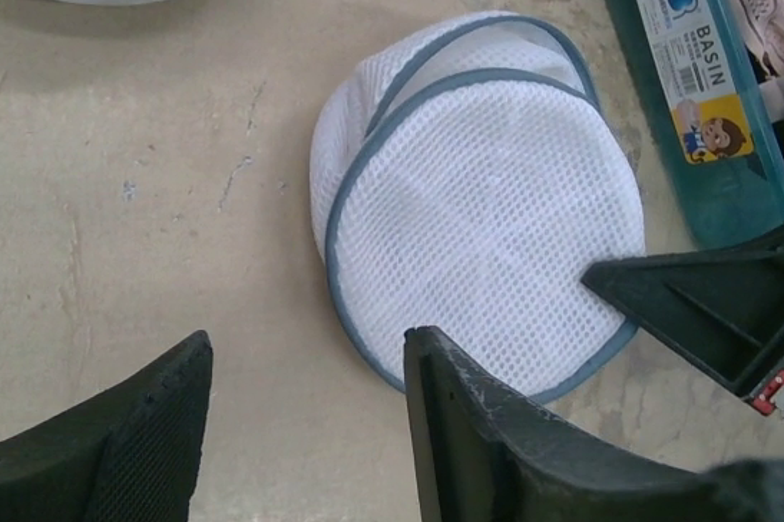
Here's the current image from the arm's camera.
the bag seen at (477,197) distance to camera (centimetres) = 28
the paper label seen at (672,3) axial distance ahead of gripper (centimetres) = 30
